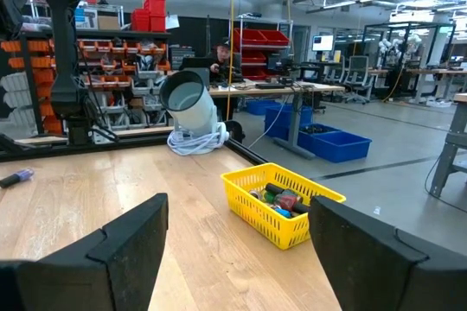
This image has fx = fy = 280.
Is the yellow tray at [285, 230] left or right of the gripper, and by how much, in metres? 0.082 m right.
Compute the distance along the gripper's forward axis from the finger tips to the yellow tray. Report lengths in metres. 0.192 m.
